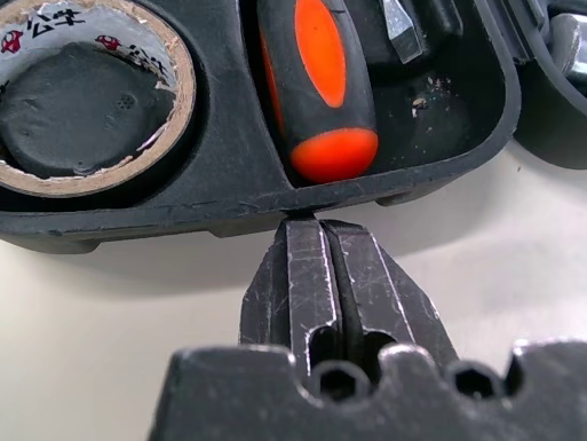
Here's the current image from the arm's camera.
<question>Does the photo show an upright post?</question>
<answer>No</answer>
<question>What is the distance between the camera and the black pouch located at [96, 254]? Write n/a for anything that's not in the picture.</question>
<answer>n/a</answer>
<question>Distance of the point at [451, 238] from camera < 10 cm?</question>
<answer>No</answer>
